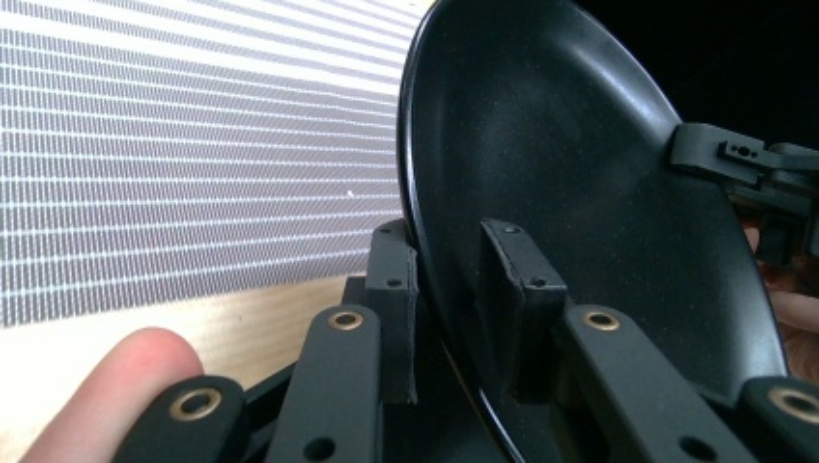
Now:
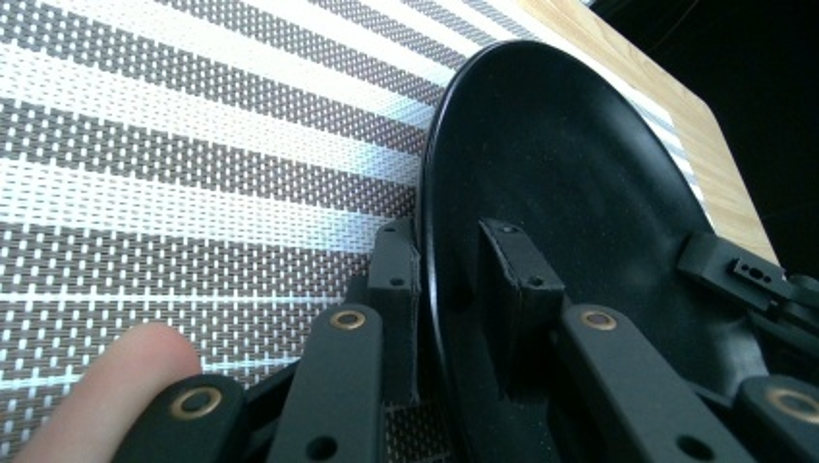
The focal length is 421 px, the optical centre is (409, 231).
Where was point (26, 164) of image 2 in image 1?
[31, 15]
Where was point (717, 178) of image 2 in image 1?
hidden
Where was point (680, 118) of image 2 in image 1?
hidden
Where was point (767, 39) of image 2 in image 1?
out of view
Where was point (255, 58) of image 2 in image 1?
out of view
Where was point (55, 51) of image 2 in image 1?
out of view
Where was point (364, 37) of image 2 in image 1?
out of view
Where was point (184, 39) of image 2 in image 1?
out of view
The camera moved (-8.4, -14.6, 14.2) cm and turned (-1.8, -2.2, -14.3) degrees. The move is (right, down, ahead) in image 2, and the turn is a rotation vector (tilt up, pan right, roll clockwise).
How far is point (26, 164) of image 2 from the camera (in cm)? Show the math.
Match in image 1: (31, 15)
Lens distortion: small
With the camera's turn undone = (31, 15) rotated by (1.8, 2.2, 14.3) degrees = (117, -79)
Parallax in y = -79 - 164 = -243 px
Pixels from centre = -79 - 231 = -310 px
Depth = (focal length * move down - pixels from centre * move ahead) / parallax = (421 * (-14.6) - (-310) * 14.2) / (-243) = (-6146.6 - (-4402)) / (-243) = -1744.6 / (-243) = 7.2 cm
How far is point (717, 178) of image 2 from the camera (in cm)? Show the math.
Match in image 1: hidden, so can't triangulate
Depth by eye ≈ 38.7 cm
